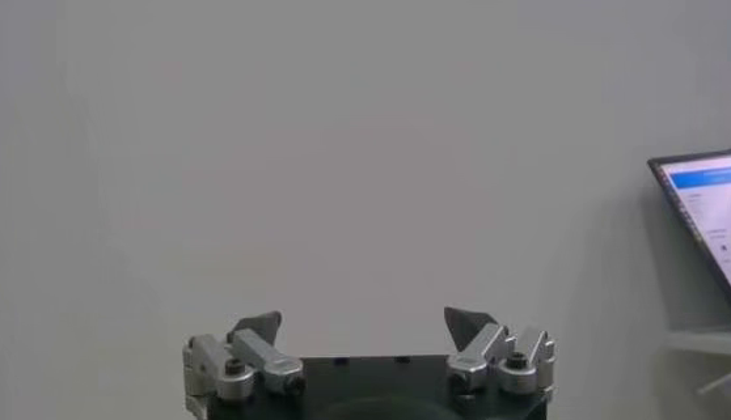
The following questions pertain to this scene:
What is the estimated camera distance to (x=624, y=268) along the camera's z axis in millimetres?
584

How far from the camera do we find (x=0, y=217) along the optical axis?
0.594m

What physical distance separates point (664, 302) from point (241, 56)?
0.676 metres

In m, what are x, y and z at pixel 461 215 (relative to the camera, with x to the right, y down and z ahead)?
(0.130, 0.007, 0.592)

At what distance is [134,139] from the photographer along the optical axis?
0.619 m

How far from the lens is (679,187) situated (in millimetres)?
577

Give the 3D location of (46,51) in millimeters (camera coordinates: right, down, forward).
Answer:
(-475, -236, 630)

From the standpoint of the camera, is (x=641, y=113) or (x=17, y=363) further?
(x=641, y=113)

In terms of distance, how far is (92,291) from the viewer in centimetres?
58.2

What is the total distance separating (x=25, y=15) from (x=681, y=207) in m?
0.968

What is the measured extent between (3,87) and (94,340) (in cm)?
40.1

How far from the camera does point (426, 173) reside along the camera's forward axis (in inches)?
23.70

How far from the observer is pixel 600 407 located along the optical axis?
0.542m

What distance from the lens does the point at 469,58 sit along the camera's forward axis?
64.3cm

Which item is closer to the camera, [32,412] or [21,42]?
[32,412]

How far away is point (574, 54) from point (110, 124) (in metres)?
0.691

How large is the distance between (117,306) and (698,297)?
788mm

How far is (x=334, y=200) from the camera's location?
603 millimetres

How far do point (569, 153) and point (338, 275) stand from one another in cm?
36.7

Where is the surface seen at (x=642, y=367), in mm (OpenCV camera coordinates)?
(357, 202, 554)
